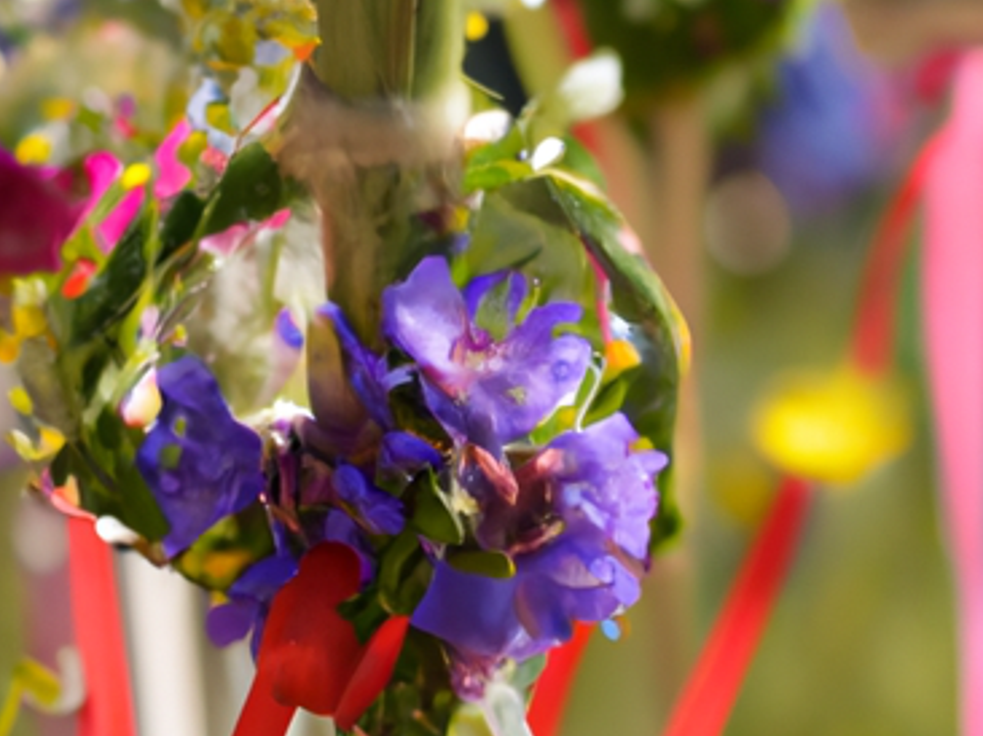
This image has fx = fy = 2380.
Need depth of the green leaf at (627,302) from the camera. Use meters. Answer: 0.432 m
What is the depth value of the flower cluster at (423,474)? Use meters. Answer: 0.409 m
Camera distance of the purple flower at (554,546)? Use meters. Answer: 0.411 m
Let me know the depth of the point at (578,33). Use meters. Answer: 0.679 m
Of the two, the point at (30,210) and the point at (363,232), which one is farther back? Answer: the point at (30,210)
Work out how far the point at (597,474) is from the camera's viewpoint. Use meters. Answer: 0.410 m
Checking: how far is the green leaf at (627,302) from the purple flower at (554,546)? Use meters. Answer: 0.049 m
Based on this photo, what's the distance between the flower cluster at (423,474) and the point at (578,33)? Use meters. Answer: 0.293 m
